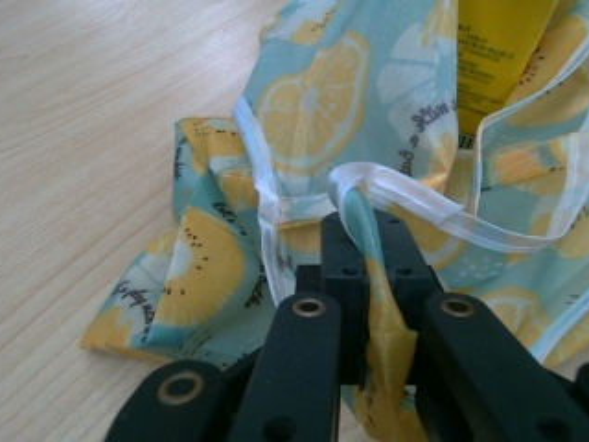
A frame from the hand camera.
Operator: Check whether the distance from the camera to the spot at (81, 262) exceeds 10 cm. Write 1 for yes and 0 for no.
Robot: 1
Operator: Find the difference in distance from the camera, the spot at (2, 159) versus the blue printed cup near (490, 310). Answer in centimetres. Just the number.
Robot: Not in this picture
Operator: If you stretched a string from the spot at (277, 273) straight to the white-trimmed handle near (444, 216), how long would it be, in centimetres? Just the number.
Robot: 5.7
